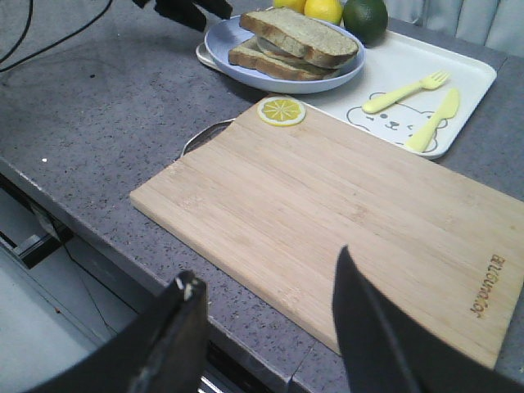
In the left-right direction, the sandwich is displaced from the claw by 34 millimetres to the right.
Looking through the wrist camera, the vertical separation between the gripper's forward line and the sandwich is 57 millimetres up.
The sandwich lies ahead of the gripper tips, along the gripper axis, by 436 millimetres.
